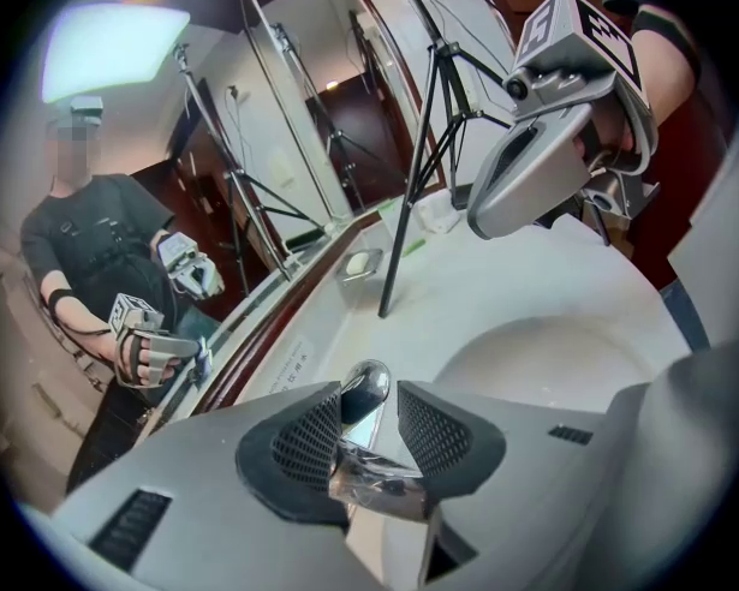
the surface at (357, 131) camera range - 556 mm.
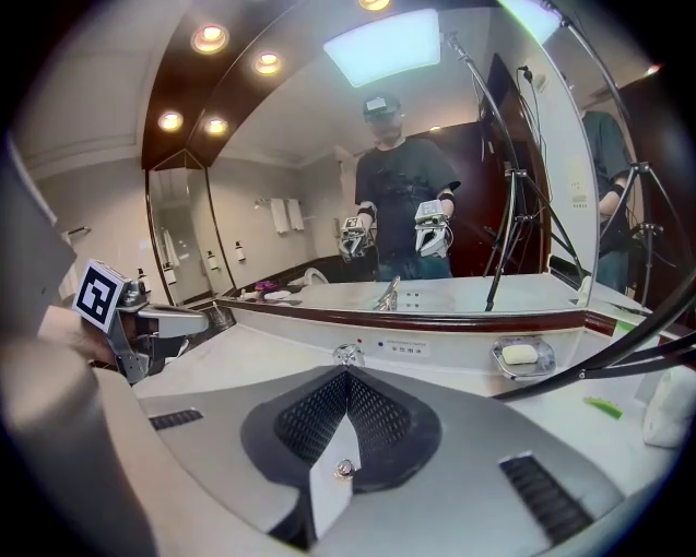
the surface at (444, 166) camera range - 633 mm.
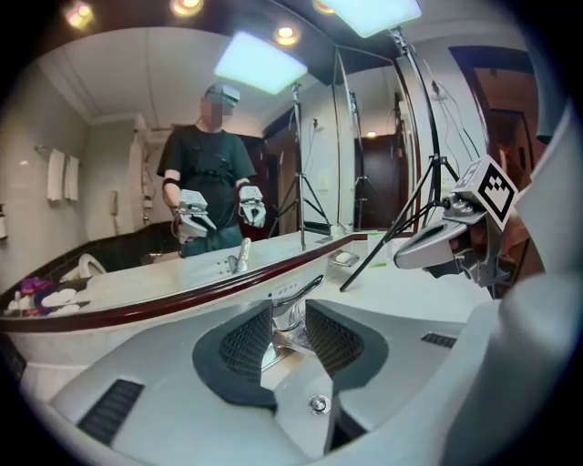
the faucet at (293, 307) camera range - 223 mm.
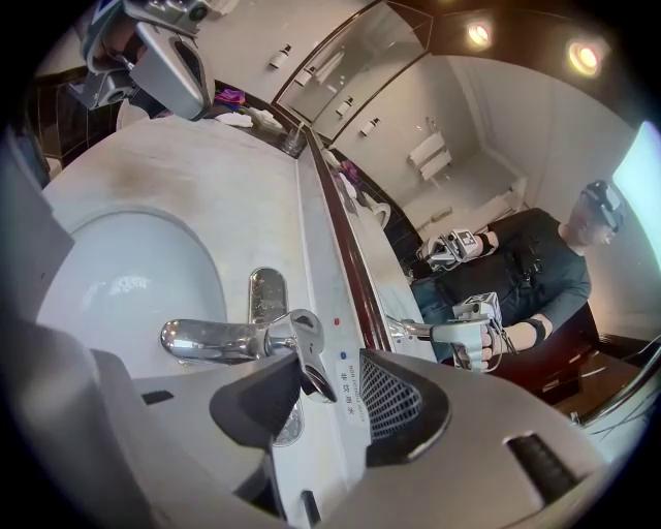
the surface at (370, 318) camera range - 197 mm.
